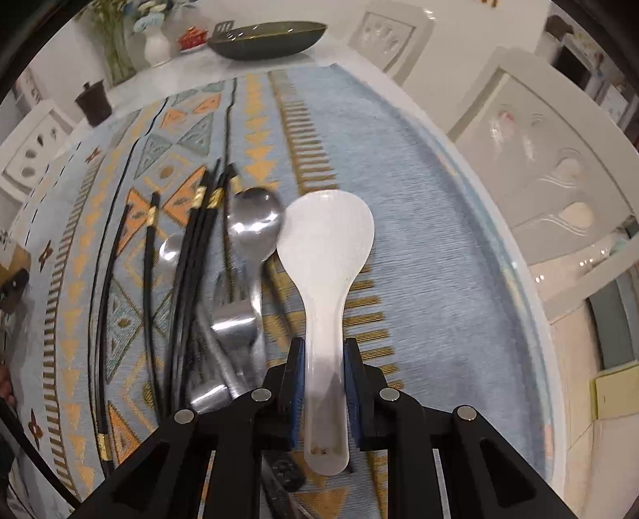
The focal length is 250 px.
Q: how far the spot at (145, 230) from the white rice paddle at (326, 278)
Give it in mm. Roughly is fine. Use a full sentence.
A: Taking depth into account, the spot at (145, 230) and the white rice paddle at (326, 278) are 161 millimetres apart.
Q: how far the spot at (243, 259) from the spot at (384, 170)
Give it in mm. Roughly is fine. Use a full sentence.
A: Taking depth into account, the spot at (243, 259) and the spot at (384, 170) are 136 millimetres apart.
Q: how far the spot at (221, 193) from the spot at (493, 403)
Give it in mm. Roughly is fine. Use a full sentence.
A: Taking depth into account, the spot at (221, 193) and the spot at (493, 403) are 249 millimetres apart.
